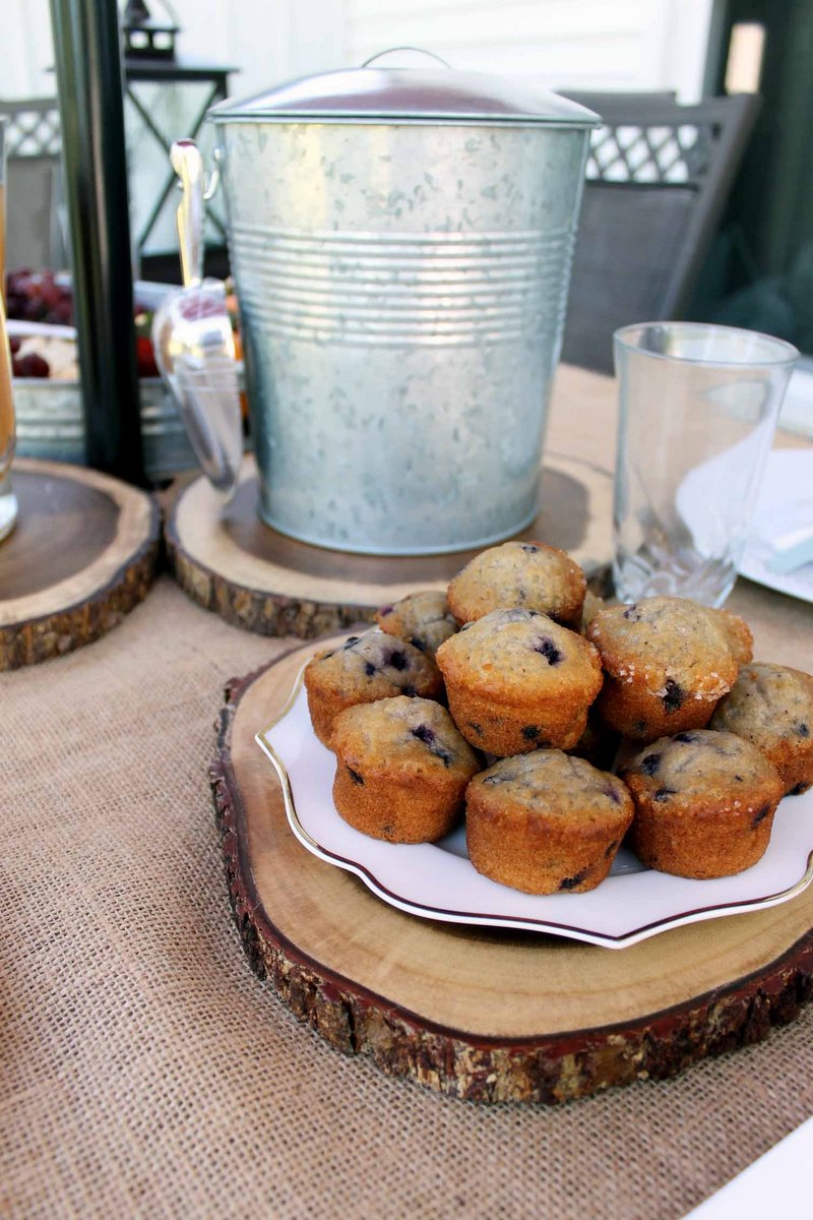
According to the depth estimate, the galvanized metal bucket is 27.2 inches from the camera.
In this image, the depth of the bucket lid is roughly 25.3 inches.
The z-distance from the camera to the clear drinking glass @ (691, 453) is 26.1 inches.
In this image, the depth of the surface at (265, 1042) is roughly 19.6 inches.
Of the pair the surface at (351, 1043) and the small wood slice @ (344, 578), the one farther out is the small wood slice @ (344, 578).
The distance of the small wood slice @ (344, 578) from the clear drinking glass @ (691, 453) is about 7.3 inches.
